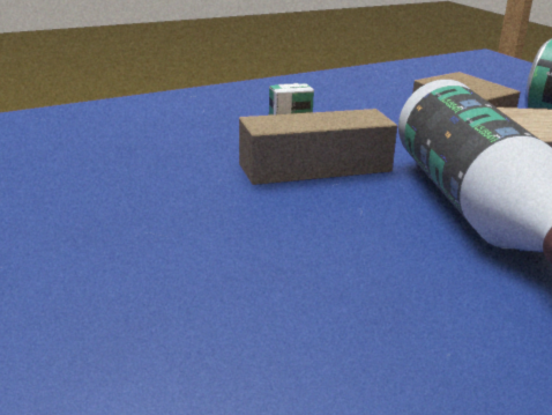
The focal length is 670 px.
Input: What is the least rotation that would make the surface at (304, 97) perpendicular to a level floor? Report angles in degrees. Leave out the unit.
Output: 0
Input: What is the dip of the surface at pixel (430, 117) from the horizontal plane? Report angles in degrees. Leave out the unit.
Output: 54
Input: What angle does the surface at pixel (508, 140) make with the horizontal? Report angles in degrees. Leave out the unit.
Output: 16
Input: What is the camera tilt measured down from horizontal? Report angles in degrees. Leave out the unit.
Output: 26
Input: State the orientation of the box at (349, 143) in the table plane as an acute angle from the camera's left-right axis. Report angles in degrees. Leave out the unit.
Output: 17
